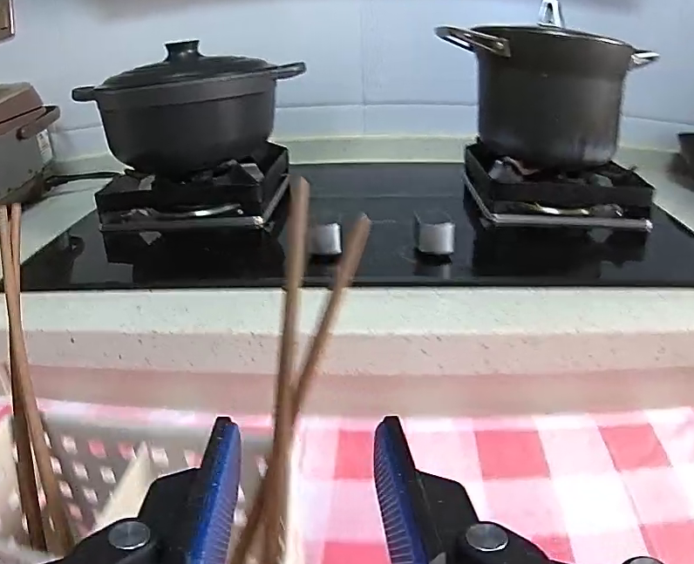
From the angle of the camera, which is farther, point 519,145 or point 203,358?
point 519,145

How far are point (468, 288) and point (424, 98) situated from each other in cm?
54.9

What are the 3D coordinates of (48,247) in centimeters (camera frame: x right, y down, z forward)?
(-35.9, -4.5, 57.9)

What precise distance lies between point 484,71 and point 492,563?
2.087ft

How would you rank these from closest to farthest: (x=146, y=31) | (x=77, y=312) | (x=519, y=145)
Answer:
(x=77, y=312) → (x=519, y=145) → (x=146, y=31)

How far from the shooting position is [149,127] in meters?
0.568

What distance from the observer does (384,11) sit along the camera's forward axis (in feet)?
2.748

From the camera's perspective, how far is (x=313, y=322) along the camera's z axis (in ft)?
1.358

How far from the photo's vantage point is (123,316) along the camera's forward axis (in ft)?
1.407

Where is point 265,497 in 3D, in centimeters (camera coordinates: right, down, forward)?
(-3.2, 8.6, 20.2)

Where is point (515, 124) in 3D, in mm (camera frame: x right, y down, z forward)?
(197, -183, 585)

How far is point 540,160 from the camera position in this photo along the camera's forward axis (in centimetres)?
58.1

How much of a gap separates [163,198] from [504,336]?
423mm

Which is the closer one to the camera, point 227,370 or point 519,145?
point 227,370

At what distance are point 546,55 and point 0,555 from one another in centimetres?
62.0

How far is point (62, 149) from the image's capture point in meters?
0.951

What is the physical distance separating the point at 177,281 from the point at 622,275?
42.3 cm

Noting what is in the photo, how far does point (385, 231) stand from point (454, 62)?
1.520 ft

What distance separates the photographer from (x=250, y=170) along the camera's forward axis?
0.615m

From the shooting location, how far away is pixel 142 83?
21.65 inches

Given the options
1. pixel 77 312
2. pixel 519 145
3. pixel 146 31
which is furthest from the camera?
pixel 146 31

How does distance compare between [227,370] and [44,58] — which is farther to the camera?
[44,58]

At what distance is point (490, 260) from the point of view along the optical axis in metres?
0.506
